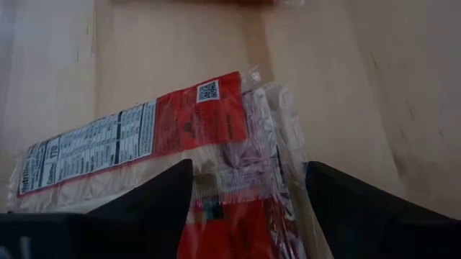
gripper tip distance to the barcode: 45 millimeters
